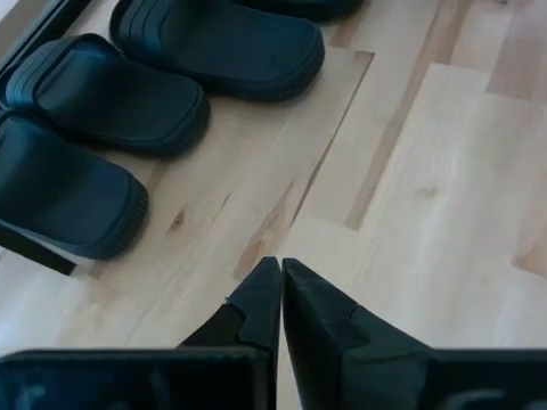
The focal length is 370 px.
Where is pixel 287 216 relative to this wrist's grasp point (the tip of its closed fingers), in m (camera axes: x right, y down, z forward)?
(0.008, -0.011, 0.161)

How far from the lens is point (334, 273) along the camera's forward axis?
0.247 m

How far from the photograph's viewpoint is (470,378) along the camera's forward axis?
0.119 ft

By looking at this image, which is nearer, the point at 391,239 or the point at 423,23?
the point at 391,239

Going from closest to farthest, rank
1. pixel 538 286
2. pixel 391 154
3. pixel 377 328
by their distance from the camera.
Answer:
pixel 377 328 → pixel 538 286 → pixel 391 154

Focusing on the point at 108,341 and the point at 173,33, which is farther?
the point at 173,33

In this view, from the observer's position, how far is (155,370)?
0.034 meters

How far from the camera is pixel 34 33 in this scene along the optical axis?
0.405 metres

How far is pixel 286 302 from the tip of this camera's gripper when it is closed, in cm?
2.2

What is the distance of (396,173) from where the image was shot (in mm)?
270

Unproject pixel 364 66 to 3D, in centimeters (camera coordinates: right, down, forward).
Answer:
(7.6, -11.6, 31.7)

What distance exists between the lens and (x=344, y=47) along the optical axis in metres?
0.330

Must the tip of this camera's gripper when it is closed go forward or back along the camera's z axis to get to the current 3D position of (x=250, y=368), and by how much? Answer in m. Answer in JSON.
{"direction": "back", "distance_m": 0.076}

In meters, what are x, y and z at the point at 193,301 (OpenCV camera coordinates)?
(-0.057, 0.068, 0.256)

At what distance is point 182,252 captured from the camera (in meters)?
0.273

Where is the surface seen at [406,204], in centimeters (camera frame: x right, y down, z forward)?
(9.0, 0.0, 25.9)

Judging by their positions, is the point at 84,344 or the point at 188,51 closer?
the point at 84,344

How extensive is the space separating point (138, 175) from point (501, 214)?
0.272 metres

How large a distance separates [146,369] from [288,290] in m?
0.055

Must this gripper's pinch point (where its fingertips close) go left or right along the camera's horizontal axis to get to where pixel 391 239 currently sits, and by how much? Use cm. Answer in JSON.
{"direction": "right", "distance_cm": 7.6}

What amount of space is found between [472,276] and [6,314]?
34.2cm

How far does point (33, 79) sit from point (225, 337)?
1.108 ft

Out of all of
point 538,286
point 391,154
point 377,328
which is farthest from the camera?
point 391,154

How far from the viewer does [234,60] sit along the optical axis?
30.9cm

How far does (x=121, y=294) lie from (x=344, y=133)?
0.210 meters

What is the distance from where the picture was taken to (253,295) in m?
0.078

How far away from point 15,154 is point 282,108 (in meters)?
0.252
